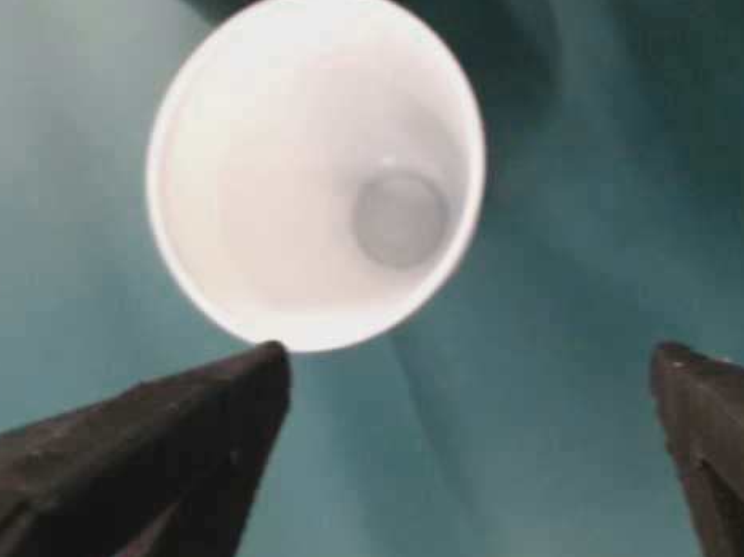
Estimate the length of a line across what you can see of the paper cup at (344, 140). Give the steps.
Real size ~ 8.2 cm
Edges: (189, 296), (443, 43)
Size in pixels = sqrt((443 - 189)**2 + (296 - 43)**2) = 359 px
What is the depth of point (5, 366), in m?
0.321
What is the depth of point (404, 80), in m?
0.253
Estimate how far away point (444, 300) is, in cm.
29.7
